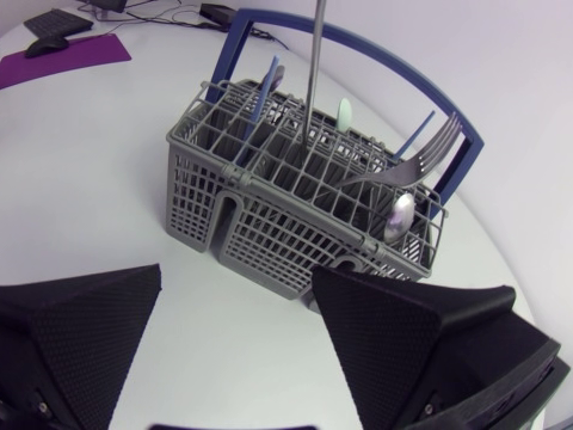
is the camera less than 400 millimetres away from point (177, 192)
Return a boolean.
True
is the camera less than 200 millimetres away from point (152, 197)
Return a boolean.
False
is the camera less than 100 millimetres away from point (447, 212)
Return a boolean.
False
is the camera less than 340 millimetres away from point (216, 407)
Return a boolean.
True
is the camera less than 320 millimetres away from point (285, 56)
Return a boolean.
False
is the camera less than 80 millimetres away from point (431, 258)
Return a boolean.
False
